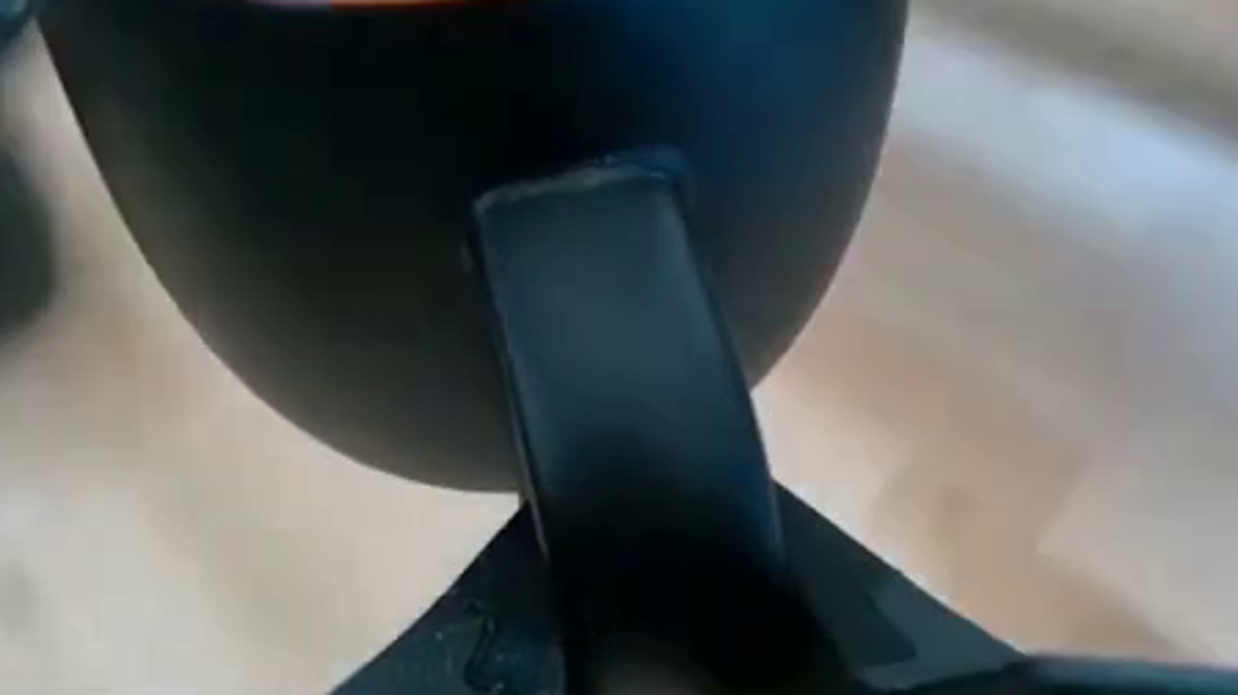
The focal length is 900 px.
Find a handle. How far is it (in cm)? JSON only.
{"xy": [646, 484], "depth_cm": 6.9}
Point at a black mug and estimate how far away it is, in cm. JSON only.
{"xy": [481, 97], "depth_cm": 7.3}
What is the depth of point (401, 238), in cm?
8.3
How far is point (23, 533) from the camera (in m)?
0.312
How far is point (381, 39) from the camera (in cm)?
7.0
